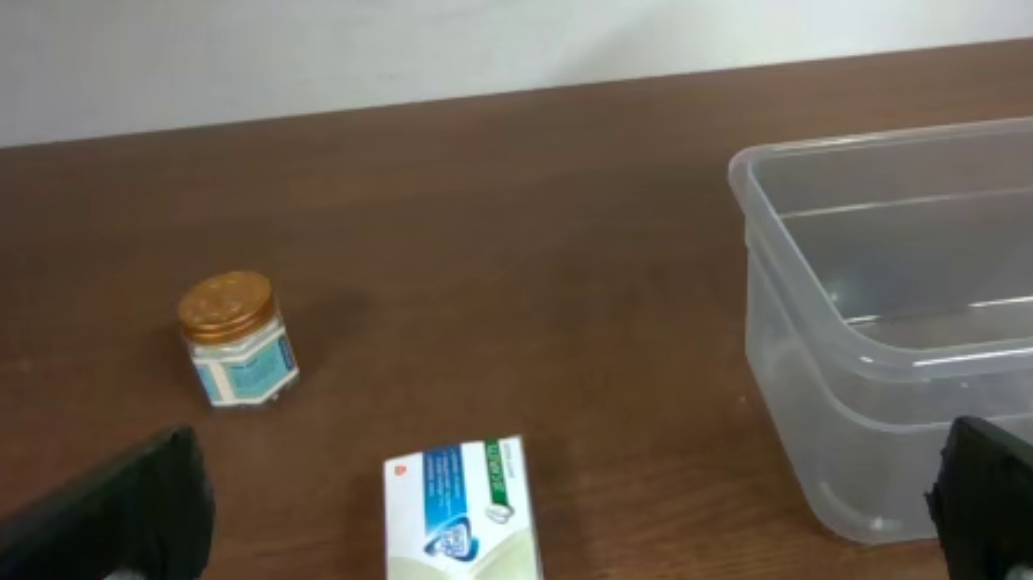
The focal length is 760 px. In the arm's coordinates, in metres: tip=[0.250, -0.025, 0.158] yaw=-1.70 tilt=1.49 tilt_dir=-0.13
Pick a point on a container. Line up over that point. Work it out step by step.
Container: pixel (1013, 272)
Going straight down, the gripper lands: below the picture
Gap right in the picture ≈ 0.193 m
Gap up in the picture ≈ 0.214 m
Picture right, in the arm's axes = (cos(yaw), sin(yaw)) = (cos(-1.70), sin(-1.70)) = (-0.129, -0.992)
Picture up, in the arm's axes = (-sin(yaw), cos(yaw)) = (0.992, -0.129)
Move = gap right × picture right + gap up × picture up = 0.193 × (-0.129, -0.992) + 0.214 × (0.992, -0.129) = (0.187, -0.219) m
Target = tip + move = (0.250, -0.025) + (0.187, -0.219) = (0.437, -0.244) m
Length of the move = √(0.187² + (-0.219)²) = 0.288 m
Lined up already (within 0.02 m)? 0.288 ≥ 0.02, so no
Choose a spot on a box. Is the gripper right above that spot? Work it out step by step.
Box: pixel (463, 530)
Going straight down, the gripper lands: below the picture
Gap right in the picture ≈ -0.044 m
Gap up in the picture ≈ 0.093 m
Picture right, in the arm's axes = (cos(yaw), sin(yaw)) = (cos(-1.70), sin(-1.70)) = (-0.129, -0.992)
Picture up, in the arm's axes = (-sin(yaw), cos(yaw)) = (0.992, -0.129)
Move = gap right × picture right + gap up × picture up = -0.044 × (-0.129, -0.992) + 0.093 × (0.992, -0.129) = (0.098, 0.032) m
Target = tip + move = (0.250, -0.025) + (0.098, 0.032) = (0.348, 0.007) m
Length of the move = √(0.098² + 0.032²) = 0.103 m
Lined up (within 0.02 m)? 0.103 ≥ 0.02, so no
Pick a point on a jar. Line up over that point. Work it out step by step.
Jar: pixel (235, 332)
Going straight down, the gripper lands: below the picture
Gap right in the picture ≈ -0.151 m
Gap up in the picture ≈ 0.179 m
Picture right, in the arm's axes = (cos(yaw), sin(yaw)) = (cos(-1.70), sin(-1.70)) = (-0.129, -0.992)
Picture up, in the arm's axes = (-sin(yaw), cos(yaw)) = (0.992, -0.129)
Move = gap right × picture right + gap up × picture up = -0.151 × (-0.129, -0.992) + 0.179 × (0.992, -0.129) = (0.197, 0.127) m
Target = tip + move = (0.250, -0.025) + (0.197, 0.127) = (0.447, 0.102) m
Length of the move = √(0.197² + 0.127²) = 0.234 m
Lined up already (within 0.02 m)? 0.234 ≥ 0.02, so no
